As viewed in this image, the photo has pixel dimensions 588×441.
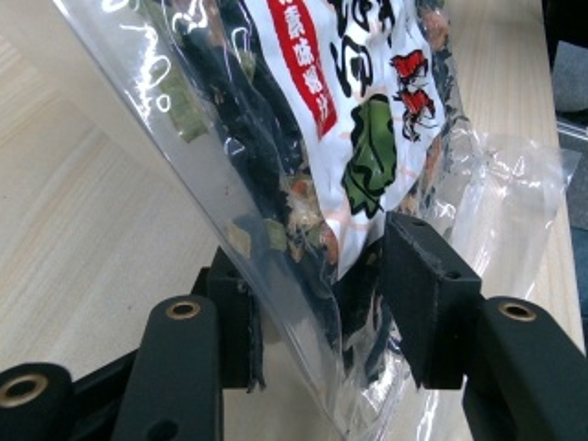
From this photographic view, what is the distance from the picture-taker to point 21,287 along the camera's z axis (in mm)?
144

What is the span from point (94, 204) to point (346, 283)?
0.399 feet

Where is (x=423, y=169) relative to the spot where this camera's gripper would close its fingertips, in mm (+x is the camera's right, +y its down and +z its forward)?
(35, -25, 22)

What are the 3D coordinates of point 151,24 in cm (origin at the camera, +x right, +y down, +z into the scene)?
(-2.3, -3.2, 6.4)

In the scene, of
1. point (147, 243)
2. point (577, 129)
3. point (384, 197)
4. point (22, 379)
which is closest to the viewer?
point (22, 379)

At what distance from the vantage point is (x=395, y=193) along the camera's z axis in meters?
0.112

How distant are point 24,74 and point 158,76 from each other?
0.185m

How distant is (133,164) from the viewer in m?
0.180

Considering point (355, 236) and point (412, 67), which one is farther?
point (412, 67)

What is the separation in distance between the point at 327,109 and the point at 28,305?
12.8 cm

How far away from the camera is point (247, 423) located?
13.0 cm

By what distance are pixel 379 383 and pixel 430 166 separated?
0.253 ft

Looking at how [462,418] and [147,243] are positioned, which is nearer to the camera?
[462,418]

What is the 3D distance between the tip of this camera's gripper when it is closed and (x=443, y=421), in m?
0.073

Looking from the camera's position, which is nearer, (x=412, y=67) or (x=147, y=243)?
(x=412, y=67)

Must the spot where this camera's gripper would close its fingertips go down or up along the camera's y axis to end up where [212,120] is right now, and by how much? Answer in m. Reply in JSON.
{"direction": "up", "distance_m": 0.025}

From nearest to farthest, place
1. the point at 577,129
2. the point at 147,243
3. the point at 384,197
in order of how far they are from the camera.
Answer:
the point at 384,197, the point at 147,243, the point at 577,129

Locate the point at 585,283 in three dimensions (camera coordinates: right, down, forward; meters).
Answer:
(0.207, 0.045, 0.284)

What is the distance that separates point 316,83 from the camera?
0.280 feet

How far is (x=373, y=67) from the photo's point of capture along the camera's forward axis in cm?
9.9

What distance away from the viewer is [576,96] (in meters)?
1.319

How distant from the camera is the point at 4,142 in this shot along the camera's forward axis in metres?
0.177

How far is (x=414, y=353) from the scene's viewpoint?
0.082 m

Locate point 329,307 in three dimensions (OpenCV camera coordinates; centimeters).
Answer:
(0.8, 2.0, 9.2)

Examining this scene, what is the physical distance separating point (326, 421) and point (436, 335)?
72mm

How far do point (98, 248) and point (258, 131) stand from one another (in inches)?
4.34

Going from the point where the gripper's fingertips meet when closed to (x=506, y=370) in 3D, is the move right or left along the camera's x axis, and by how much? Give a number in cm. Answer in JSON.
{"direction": "right", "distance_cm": 2.3}
